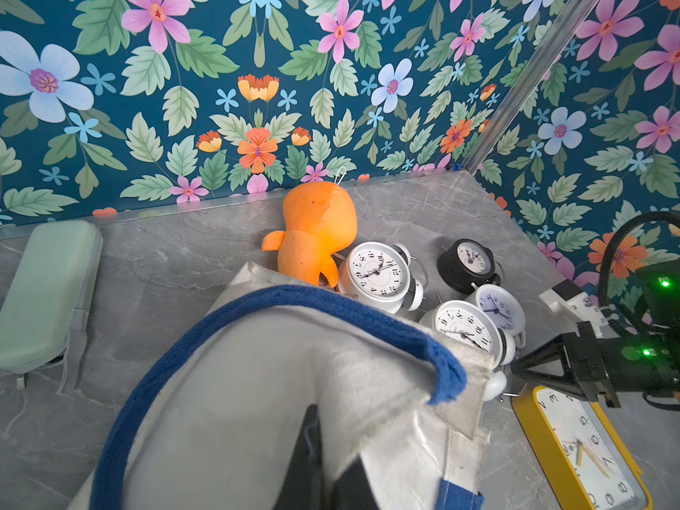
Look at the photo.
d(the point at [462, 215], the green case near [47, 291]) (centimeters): 71.8
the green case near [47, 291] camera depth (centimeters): 31.3
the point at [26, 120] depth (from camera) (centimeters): 33.0
